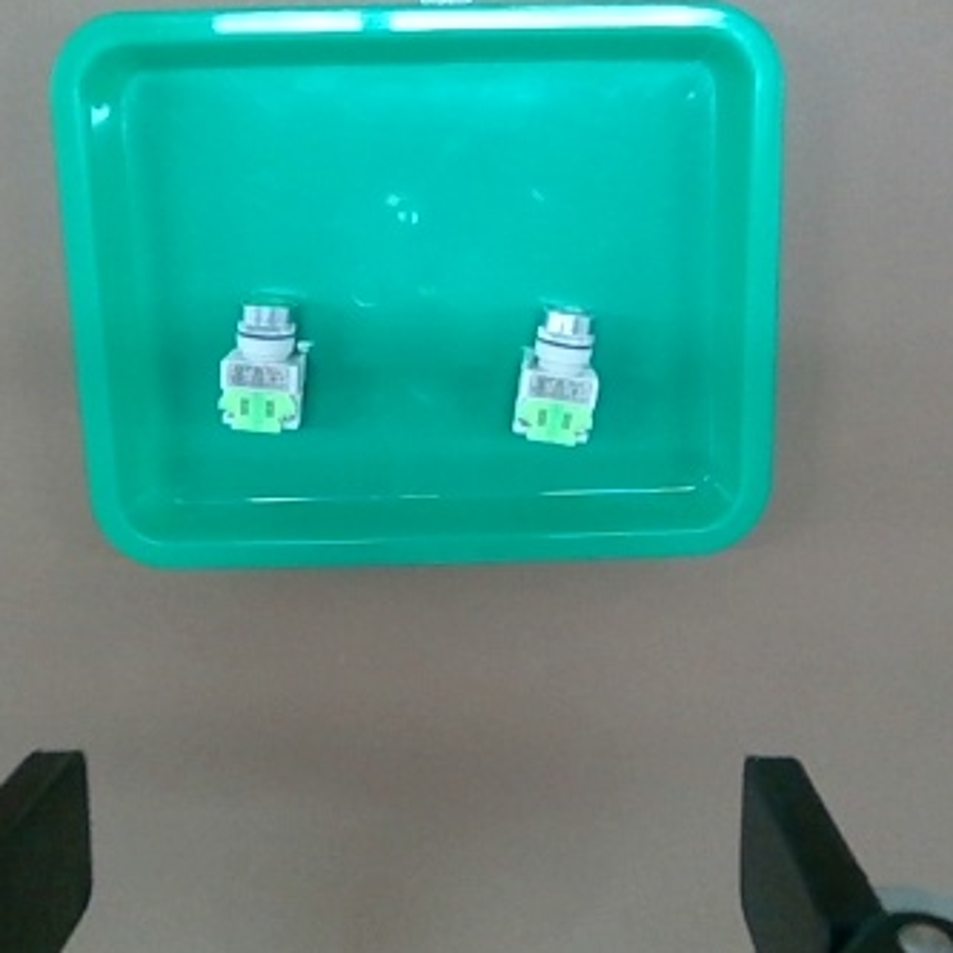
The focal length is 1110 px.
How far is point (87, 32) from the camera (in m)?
0.493
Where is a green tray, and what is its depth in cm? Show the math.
Position in the image: (427, 150)
Endpoints: (68, 293), (781, 275)
Apparent size = √((781 - 68)² + (293 - 275)²) = 713 px
Actual size ≈ 33.4 cm
Depth = focal length × actual size / apparent size = 1110 × 33.4 / 713 = 52.0 cm
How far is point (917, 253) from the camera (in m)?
0.552
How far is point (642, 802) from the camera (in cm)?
61.4
